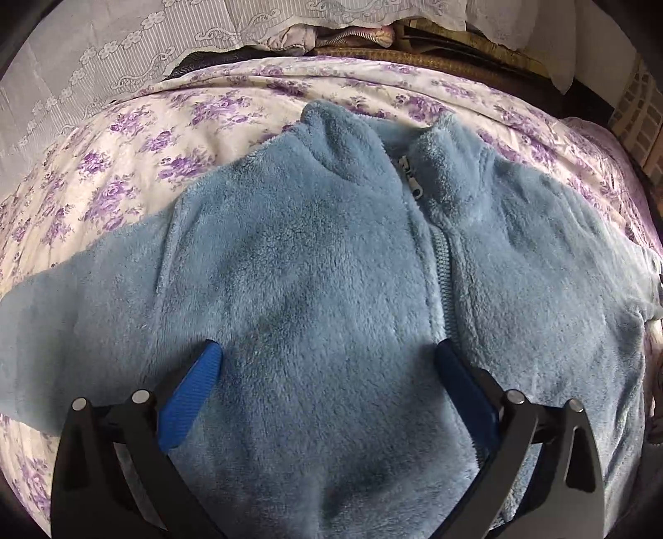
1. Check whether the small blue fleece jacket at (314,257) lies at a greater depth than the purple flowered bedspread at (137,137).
Nope
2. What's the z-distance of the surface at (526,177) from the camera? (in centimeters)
15.2 cm
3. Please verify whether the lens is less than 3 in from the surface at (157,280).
Nope
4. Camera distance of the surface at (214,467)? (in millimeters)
74 mm
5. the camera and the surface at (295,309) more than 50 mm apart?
Yep
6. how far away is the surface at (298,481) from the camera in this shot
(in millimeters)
71 mm
